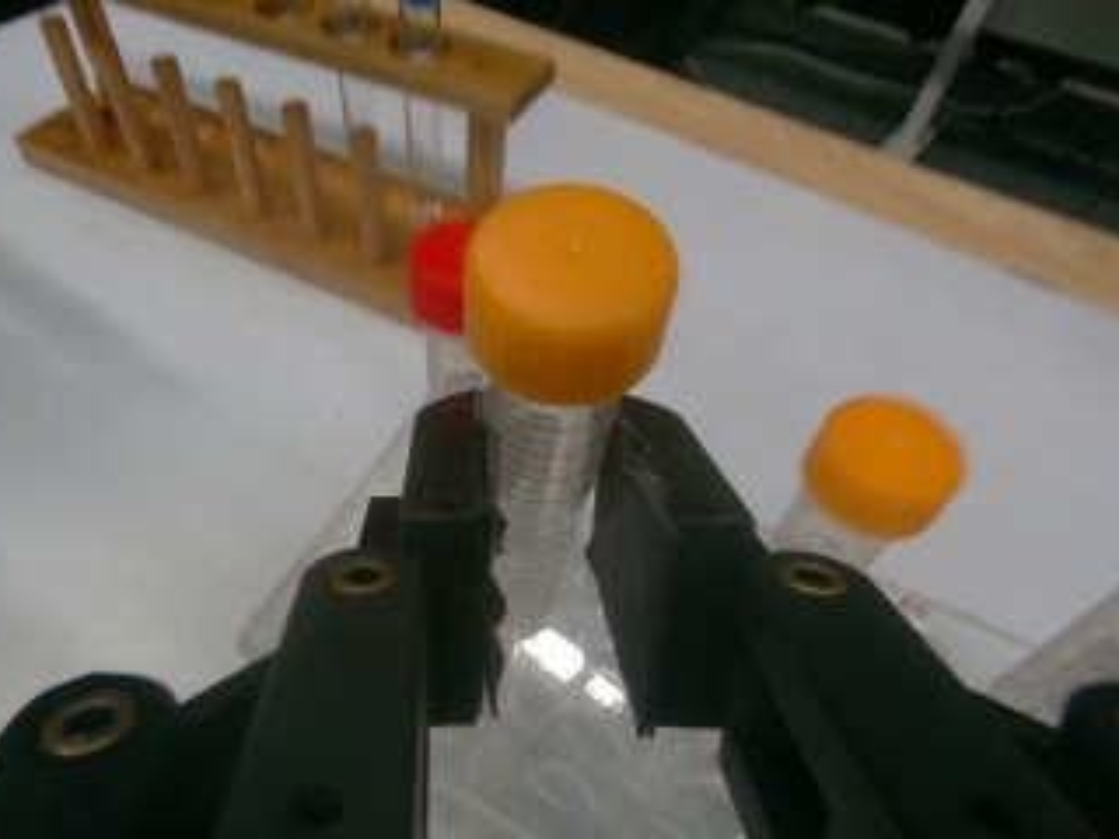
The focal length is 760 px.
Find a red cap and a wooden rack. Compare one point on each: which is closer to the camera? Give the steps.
Red cap: pixel (435, 256), depth ≈ 13.0 cm
Wooden rack: pixel (302, 204), depth ≈ 29.0 cm
Comparison: 13.0 < 29.0
Closer to the camera: red cap
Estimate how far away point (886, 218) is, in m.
0.386
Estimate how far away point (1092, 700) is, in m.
0.061
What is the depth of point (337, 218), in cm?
31.7
